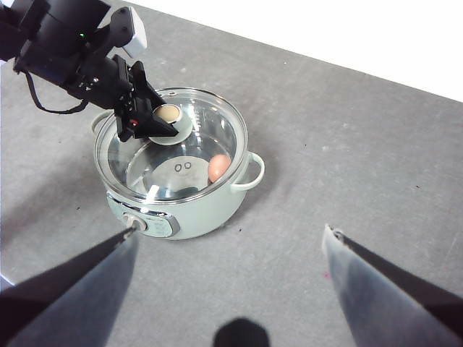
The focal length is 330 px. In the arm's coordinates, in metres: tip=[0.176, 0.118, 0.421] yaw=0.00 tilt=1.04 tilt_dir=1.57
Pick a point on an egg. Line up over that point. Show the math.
Egg: at (218, 166)
Going straight down, the gripper lands: below the picture
Error right in the picture: about -0.028 m
Error up in the picture: about 0.293 m
Picture right, in the arm's axes = (cos(yaw), sin(yaw)) = (cos(0.00), sin(0.00)) = (1.000, 0.000)
Picture up, in the arm's axes = (-sin(yaw), cos(yaw)) = (0.000, 1.000)
Move = error right * picture right + error up * picture up = -0.028 * (1.000, 0.000) + 0.293 * (0.000, 1.000) = (-0.028, 0.293) m
Goal = tip + move = (0.176, 0.118) + (-0.028, 0.293) = (0.148, 0.411) m
Distance to move = sqrt((-0.028)^2 + 0.293^2) = 0.294 m
Lined up before moving (within 0.02 m)? 0.294 >= 0.02, so no
